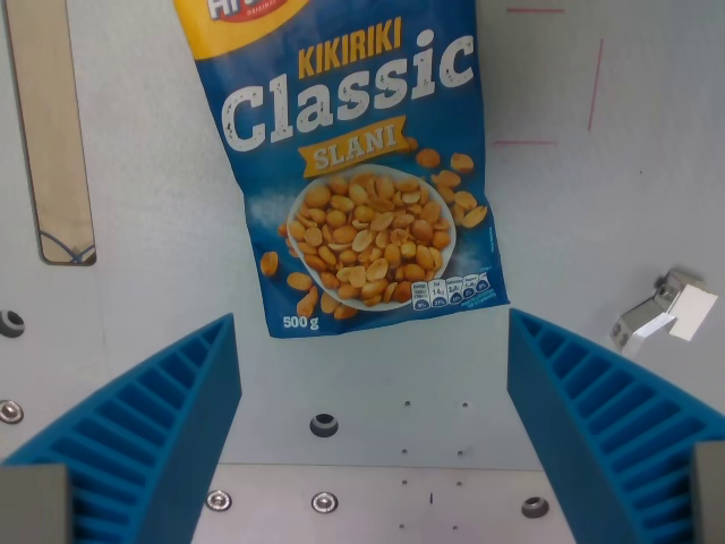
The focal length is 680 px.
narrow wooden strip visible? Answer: Yes.
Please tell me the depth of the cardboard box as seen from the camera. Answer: Not visible.
